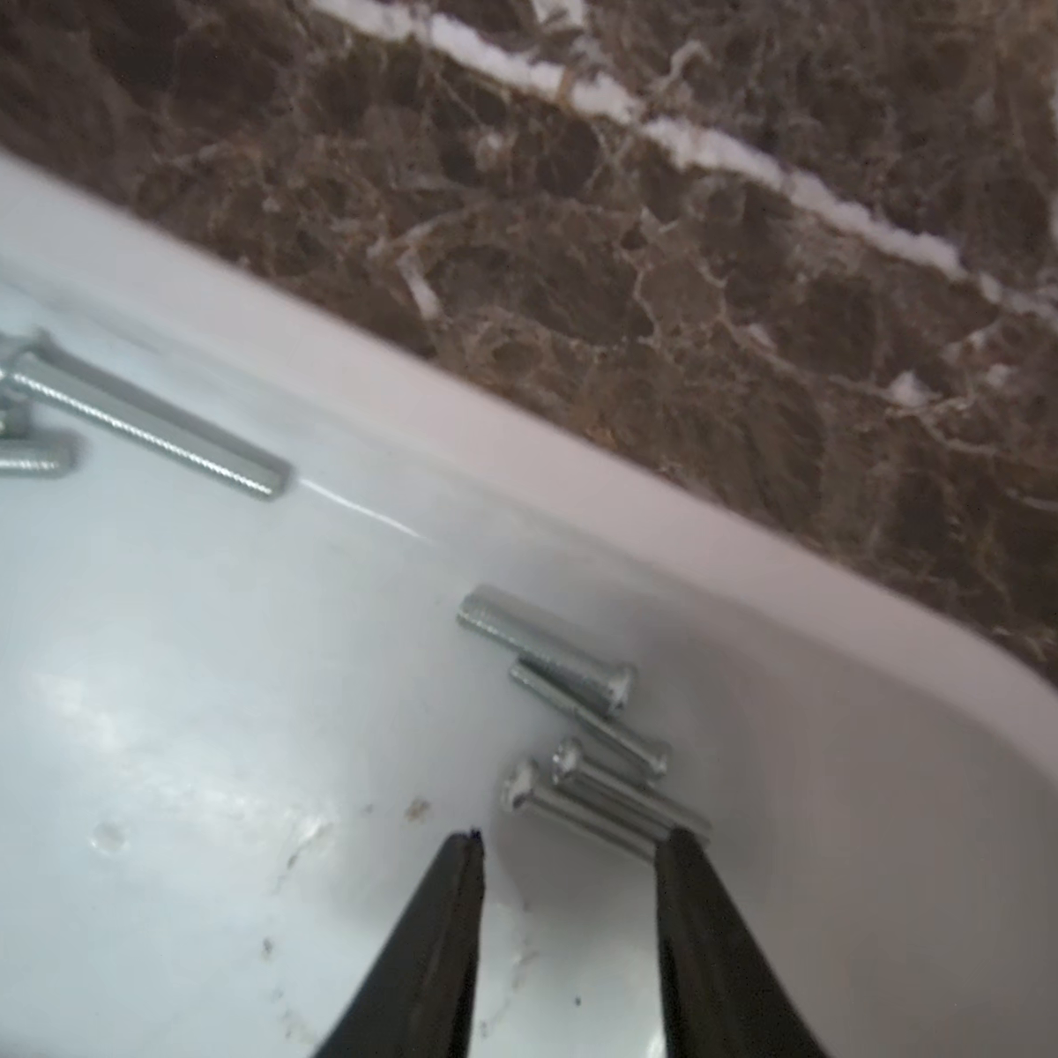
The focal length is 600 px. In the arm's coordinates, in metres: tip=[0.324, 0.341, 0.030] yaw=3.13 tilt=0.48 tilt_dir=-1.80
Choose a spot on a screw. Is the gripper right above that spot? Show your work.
Screw: pixel (647, 751)
Spot straight below the gripper: (555, 829)
Offset right in the picture ≈ 0.017 m
Offset up in the picture ≈ 0.012 m
Picture right, in the arm's axes = (cos(yaw), sin(yaw)) = (cos(3.13), sin(3.13)) = (-1.000, 0.012)
Picture up, in the arm's axes = (-sin(yaw), cos(yaw)) = (-0.012, -1.000)
Move = offset right · picture right + offset up · picture up = 0.017 · (-1.000, 0.012) + 0.012 · (-0.012, -1.000) = (-0.017, -0.012) m
Target = tip + move = (0.324, 0.341) + (-0.017, -0.012) = (0.307, 0.329) m
Distance to move = √((-0.017)² + (-0.012)²) = 0.021 m
Lined up (within 0.02 m)? 0.021 ≥ 0.02, so no
